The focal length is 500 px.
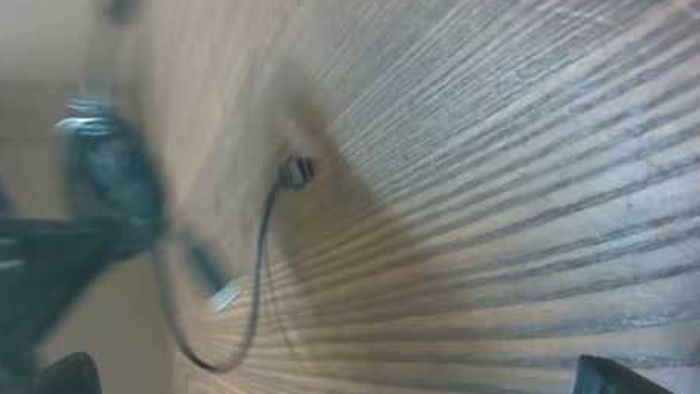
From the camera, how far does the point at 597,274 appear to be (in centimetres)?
11.1

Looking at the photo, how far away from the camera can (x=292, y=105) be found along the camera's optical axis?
0.260m

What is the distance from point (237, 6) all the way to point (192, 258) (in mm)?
338

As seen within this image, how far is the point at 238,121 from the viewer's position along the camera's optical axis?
35.2 cm

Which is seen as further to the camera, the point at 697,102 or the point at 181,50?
the point at 181,50

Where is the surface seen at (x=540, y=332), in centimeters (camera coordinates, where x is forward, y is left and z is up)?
(12.7, -4.8, -3.5)

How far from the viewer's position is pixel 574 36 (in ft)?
0.361

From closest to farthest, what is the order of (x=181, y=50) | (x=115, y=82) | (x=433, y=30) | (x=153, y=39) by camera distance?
1. (x=433, y=30)
2. (x=181, y=50)
3. (x=153, y=39)
4. (x=115, y=82)

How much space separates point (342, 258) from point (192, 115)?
0.333 metres

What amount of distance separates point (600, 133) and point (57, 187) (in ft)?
3.363

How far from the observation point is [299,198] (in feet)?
0.871

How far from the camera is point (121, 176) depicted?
0.852ft

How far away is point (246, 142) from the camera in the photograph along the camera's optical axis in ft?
1.119

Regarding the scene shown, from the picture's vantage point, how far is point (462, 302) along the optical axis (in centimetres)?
15.3

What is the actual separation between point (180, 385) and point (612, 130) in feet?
2.744

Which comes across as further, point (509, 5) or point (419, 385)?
point (419, 385)

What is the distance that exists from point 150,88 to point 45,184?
1.078ft

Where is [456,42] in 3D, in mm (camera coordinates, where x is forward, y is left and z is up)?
(144, -31, 44)

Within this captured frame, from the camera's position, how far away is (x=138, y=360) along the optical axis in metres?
0.904

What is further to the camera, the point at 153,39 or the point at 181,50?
the point at 153,39

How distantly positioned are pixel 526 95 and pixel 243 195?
0.268 meters

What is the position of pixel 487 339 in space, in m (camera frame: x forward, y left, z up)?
(0.145, -0.040, -0.041)

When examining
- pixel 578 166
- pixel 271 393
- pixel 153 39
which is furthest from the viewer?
pixel 153 39
